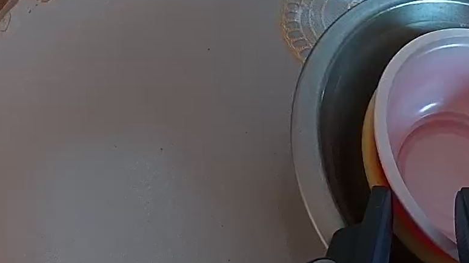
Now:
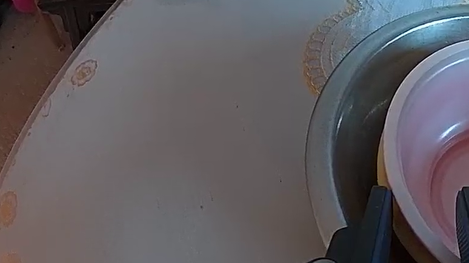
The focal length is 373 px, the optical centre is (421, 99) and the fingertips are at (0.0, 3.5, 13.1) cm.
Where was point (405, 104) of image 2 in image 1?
[393, 82]
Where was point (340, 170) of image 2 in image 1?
[323, 137]
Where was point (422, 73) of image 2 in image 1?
[410, 52]
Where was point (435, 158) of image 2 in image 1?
[404, 135]
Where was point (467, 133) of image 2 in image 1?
[435, 116]
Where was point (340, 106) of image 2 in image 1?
[327, 71]
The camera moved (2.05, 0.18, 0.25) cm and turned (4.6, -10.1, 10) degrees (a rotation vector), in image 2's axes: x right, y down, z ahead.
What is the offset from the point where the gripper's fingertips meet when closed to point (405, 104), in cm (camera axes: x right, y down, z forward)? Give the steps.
Same point in image 1: (393, 82)
Lens distortion: small
Corrected for the turn = (393, 82) rotated by (-4.6, 10.1, -10) degrees = (459, 111)
Shift in x = 459 - 405 = 54 px
Pixels from centre = 459 - 421 = 38 px
Depth = (focal length * move right - pixels from centre * move ahead) / shift = (373 * 2.05 - 38 * 0.25) / 54 = (764.65 - 9.5) / 54 = 755.15 / 54 = 14.0 cm
Right of the camera = (x - centre x) * depth / focal length = (405 - 421) * 14.0 / 373 = -0.6 cm
Down from the camera = (y - centre y) * depth / focal length = (104 - 99) * 14.0 / 373 = 0.2 cm
From the fingertips = (right, down, depth) - fingertips = (-0.6, 0.2, 14.0) - (0.0, 3.5, 13.1) = (-0.6, -3.3, 0.9) cm
Would closing now pinch that exact spot? no
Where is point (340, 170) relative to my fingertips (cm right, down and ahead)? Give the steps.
Same point in image 1: (323, 137)
Lens distortion: small
Corrected for the turn = (323, 137) rotated by (-4.6, 10.1, -10) degrees = (400, 177)
Shift in x = 400 - 340 = 60 px
Pixels from centre = 400 - 421 = -21 px
Depth = (focal length * move right - pixels from centre * move ahead) / shift = (373 * 2.05 - (-21) * 0.25) / 60 = (764.65 - (-5.25)) / 60 = 769.9 / 60 = 12.8 cm
Right of the camera = (x - centre x) * depth / focal length = (340 - 421) * 12.8 / 373 = -2.8 cm
Down from the camera = (y - centre y) * depth / focal length = (170 - 99) * 12.8 / 373 = 2.4 cm
From the fingertips = (right, down, depth) - fingertips = (-2.8, 2.4, 12.8) - (0.0, 3.5, 13.1) = (-2.8, -1.1, -0.3) cm
Would closing now pinch that exact spot? maybe
